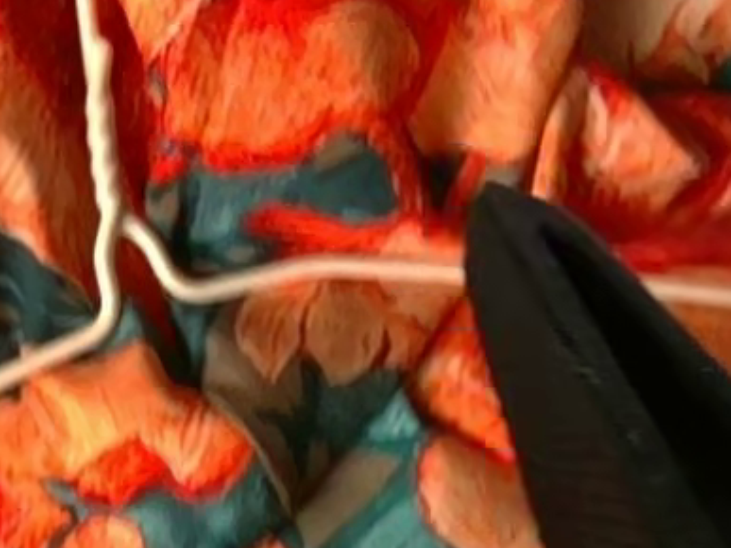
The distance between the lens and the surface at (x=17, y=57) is 23.8cm.
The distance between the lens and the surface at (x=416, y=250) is 26.0cm.
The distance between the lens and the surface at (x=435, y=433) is 25.1cm.
